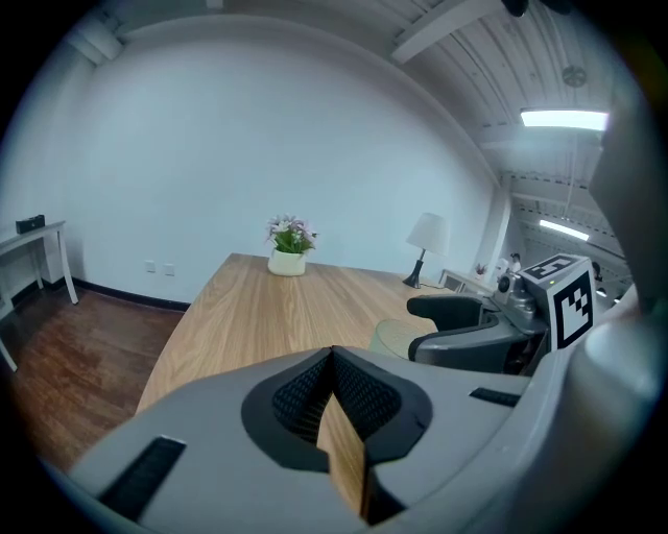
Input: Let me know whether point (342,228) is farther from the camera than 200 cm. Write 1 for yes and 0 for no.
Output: 0
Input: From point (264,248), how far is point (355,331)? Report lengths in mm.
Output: 1049 mm
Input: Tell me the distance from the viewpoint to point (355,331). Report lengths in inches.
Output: 12.3 in
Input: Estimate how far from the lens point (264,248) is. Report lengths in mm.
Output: 1158 mm
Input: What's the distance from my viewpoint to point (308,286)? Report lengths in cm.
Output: 47.3 cm
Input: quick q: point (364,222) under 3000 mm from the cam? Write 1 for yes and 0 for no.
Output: 1
